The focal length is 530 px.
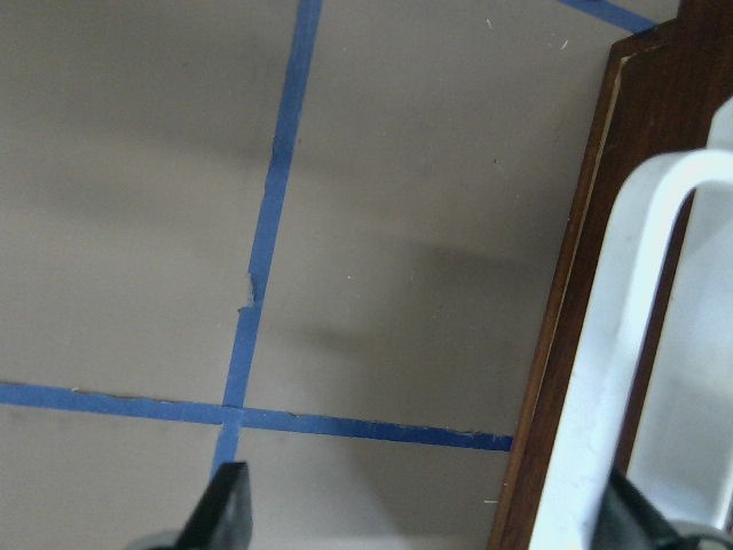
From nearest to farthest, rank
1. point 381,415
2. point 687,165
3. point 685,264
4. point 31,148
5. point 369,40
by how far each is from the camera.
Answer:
point 687,165 < point 685,264 < point 31,148 < point 369,40 < point 381,415

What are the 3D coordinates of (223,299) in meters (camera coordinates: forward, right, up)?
(0.250, -0.070, -0.013)

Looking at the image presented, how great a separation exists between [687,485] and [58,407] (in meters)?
0.249

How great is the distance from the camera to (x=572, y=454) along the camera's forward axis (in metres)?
0.136

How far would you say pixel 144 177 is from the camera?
23.2 centimetres

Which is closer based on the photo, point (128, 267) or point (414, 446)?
point (128, 267)

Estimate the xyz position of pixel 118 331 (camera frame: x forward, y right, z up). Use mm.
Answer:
(238, -115, -27)

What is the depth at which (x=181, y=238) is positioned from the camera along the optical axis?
240mm

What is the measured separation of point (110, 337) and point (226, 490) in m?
0.140

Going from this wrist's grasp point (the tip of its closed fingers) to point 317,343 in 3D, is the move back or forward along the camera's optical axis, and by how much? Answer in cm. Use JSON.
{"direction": "forward", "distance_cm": 10.6}

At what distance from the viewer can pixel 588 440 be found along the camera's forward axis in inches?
5.27

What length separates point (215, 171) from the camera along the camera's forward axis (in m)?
0.240

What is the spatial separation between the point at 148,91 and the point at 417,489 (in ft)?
0.799

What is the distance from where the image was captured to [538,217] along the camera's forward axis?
11.44 inches

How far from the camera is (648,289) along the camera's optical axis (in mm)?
134

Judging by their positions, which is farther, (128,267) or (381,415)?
(381,415)

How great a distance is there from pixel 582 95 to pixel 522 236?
0.083 metres

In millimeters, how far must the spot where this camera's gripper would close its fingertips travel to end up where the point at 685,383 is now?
91

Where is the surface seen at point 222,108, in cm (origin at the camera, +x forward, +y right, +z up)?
(23.6, -6.7, 7.3)

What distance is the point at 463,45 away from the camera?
263 mm

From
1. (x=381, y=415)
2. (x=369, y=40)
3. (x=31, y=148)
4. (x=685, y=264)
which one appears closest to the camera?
(x=685, y=264)

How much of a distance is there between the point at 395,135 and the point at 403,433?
0.157 m

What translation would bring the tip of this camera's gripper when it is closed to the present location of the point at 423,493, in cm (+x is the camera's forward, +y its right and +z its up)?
(13.8, 1.7, -6.4)

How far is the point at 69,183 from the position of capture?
22.4 centimetres

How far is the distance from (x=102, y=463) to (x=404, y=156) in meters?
0.205

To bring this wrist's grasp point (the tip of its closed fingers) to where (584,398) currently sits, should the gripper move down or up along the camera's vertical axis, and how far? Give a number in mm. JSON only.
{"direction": "up", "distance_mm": 28}
